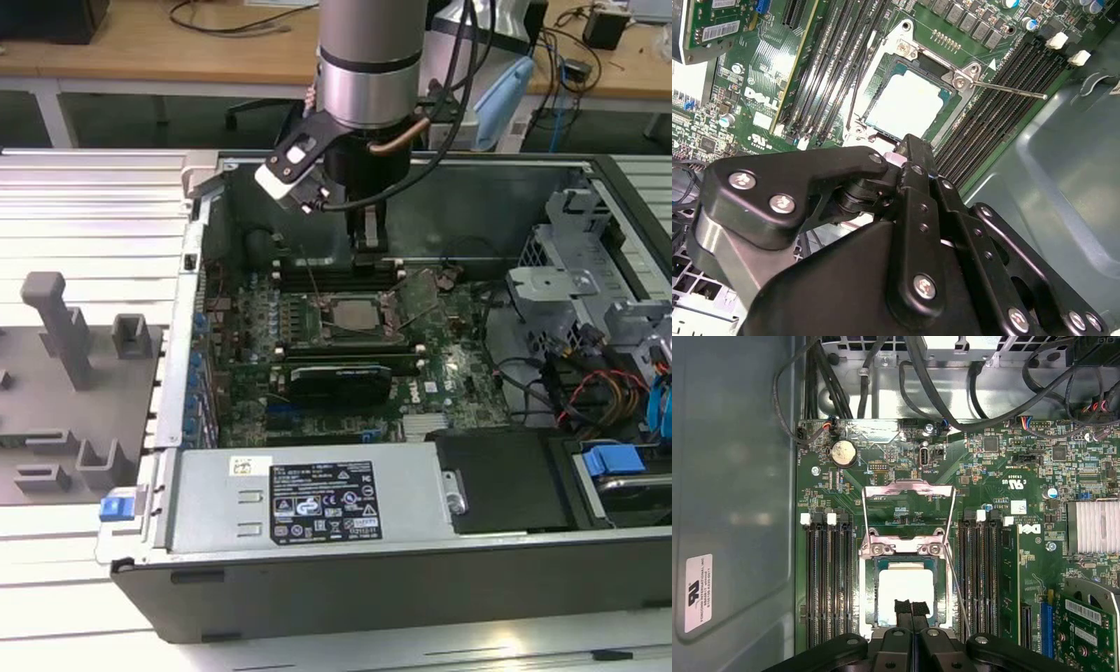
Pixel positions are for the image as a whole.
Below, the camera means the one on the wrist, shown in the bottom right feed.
For this image, is the camera closer to the point at 976,548 or not, when compared with the point at 720,466?
1. No
2. Yes
1
Tell me whether the point at 695,398 is closer to the camera than the cpu seen at 905,591.
1. Yes
2. No
1
So how far away from us is the point at 863,358 in this picture?
1. 0.435 m
2. 1.301 m
3. 0.252 m
4. 0.752 m
3
Has the point at 857,442 got more than 0.6 m of space between it and the camera?
1. Yes
2. No
2
